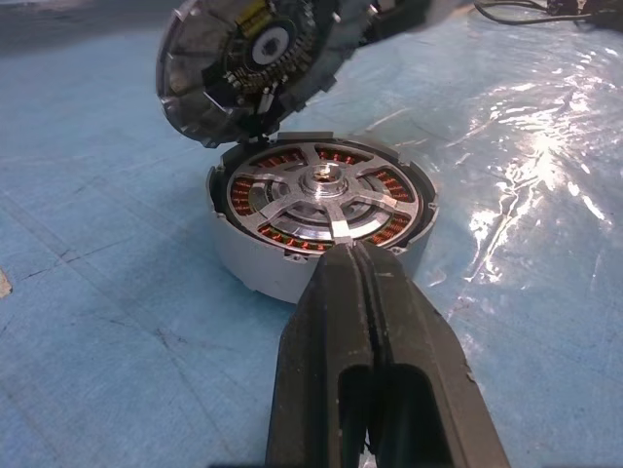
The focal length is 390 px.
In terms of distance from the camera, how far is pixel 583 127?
1.003 ft

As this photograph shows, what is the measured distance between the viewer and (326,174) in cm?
15.6

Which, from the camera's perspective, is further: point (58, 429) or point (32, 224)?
point (32, 224)

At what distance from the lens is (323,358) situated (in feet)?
0.202

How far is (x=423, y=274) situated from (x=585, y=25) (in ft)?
2.310

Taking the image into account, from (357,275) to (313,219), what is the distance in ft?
0.203

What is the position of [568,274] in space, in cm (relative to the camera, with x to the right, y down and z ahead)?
(11.8, 1.9, 17.5)

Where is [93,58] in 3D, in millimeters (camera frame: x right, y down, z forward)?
(-209, -168, 365)

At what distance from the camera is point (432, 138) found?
10.68 inches

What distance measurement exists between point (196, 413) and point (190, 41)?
11.8cm

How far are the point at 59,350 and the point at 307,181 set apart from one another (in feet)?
0.341

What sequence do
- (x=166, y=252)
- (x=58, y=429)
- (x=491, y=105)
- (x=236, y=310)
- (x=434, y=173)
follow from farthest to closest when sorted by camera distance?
(x=491, y=105) > (x=434, y=173) > (x=166, y=252) > (x=236, y=310) > (x=58, y=429)

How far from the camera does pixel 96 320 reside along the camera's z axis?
0.137 m

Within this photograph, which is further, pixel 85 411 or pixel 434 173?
pixel 434 173

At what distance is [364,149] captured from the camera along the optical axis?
0.599 feet

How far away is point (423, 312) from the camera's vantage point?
70 mm

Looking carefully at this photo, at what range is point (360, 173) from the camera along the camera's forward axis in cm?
16.5

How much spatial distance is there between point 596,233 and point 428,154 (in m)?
0.104

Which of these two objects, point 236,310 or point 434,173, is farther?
point 434,173

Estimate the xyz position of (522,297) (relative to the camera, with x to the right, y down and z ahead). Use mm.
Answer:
(89, 27, 162)

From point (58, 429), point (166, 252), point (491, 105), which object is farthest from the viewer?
point (491, 105)

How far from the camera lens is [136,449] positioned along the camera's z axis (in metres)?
0.105

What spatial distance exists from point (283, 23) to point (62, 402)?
14.7cm
